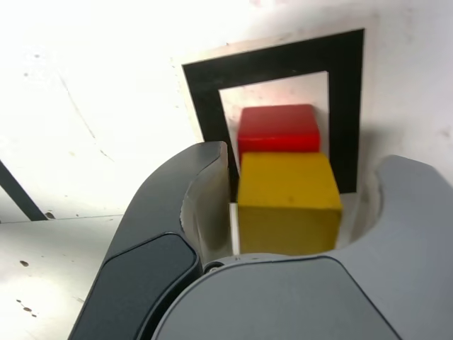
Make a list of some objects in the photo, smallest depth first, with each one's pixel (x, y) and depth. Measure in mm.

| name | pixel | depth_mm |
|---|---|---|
| yellow cube | [289, 203] | 109 |
| red cube | [291, 128] | 138 |

